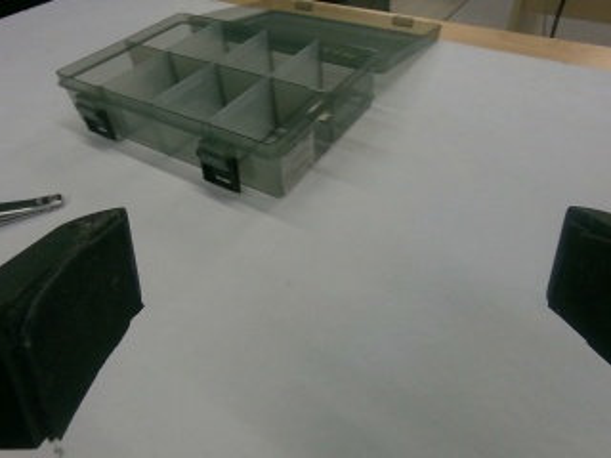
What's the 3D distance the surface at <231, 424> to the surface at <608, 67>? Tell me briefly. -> Roughly 16 inches in a straight line.
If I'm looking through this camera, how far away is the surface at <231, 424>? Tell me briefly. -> Estimated at 6 inches.
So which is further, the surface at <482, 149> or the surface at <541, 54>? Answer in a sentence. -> The surface at <541, 54> is more distant.
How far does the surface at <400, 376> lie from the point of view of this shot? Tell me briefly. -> Roughly 7 inches from the viewpoint.
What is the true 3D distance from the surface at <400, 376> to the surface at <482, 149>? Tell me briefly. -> Approximately 7 inches.
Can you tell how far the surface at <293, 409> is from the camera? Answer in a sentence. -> The camera is 7 inches from the surface at <293, 409>.
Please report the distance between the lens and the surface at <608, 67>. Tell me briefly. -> Close to 13 inches.
